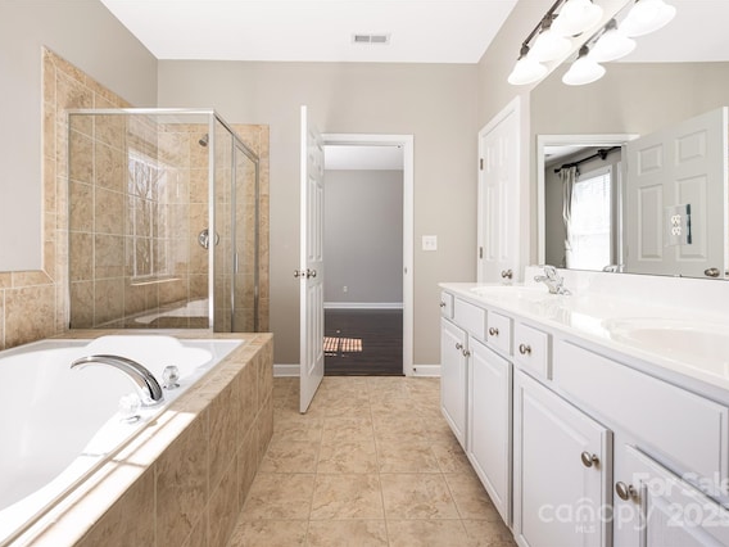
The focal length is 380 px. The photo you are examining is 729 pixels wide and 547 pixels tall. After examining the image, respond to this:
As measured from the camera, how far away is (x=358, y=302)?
22.4ft

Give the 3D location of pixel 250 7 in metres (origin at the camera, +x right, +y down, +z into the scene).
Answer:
(-0.74, -1.72, 2.42)

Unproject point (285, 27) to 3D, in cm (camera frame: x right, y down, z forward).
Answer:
(-56, -172, 263)

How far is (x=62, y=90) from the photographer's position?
78.5 inches

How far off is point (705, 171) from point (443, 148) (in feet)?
7.22

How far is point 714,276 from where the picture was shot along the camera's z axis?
1105 millimetres

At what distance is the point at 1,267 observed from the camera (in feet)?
5.39

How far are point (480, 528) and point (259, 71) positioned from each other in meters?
3.34

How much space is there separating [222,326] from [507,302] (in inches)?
67.4

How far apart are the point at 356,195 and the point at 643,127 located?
18.5 feet

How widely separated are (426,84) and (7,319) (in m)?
3.13

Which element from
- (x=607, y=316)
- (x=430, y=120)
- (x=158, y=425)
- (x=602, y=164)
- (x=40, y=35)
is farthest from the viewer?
(x=430, y=120)

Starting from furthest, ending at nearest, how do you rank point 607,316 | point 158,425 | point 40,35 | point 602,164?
point 40,35 > point 602,164 > point 607,316 > point 158,425

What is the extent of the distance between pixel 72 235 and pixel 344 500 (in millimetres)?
1971

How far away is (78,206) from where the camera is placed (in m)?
2.06

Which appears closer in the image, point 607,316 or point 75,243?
point 607,316

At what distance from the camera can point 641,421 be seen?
0.72 meters

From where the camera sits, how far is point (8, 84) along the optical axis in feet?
5.45

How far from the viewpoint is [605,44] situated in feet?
4.85

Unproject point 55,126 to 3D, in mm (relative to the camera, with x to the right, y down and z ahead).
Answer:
(-1622, -771, 1935)

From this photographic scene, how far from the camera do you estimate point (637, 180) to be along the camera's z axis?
4.50ft

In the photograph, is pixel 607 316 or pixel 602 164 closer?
pixel 607 316

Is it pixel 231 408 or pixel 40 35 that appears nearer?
pixel 231 408
